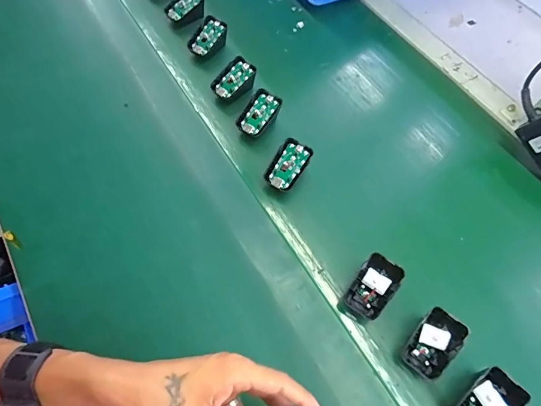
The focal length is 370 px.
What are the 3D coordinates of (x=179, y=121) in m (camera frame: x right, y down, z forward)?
(-0.137, -0.122, 0.546)

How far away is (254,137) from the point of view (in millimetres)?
540

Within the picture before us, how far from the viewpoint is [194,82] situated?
0.593 metres

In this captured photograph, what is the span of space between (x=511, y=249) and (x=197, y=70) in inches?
21.00

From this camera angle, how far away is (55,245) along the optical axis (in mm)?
448

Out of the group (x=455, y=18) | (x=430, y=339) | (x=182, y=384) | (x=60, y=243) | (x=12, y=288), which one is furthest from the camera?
(x=455, y=18)

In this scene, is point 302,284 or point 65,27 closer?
point 302,284

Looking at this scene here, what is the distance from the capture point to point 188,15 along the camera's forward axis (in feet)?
2.099

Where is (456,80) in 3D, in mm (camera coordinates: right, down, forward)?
(309, -205, 629)

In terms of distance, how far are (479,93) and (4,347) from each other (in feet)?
2.340

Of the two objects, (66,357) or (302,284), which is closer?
(66,357)

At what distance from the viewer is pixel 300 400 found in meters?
0.275

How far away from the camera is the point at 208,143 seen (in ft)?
1.737

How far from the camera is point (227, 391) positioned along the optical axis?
0.270 m

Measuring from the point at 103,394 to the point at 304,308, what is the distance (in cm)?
22.9

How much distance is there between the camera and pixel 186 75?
60.2 centimetres

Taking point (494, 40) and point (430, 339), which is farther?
point (494, 40)

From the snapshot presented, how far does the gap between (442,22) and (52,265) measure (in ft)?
2.561

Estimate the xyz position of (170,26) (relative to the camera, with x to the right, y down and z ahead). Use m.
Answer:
(-0.179, -0.313, 0.648)

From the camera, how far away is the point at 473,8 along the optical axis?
2.467 ft

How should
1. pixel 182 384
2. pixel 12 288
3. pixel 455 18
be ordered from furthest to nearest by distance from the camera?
pixel 455 18
pixel 12 288
pixel 182 384

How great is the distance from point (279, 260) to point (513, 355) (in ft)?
1.058

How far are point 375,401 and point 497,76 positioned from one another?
571 mm
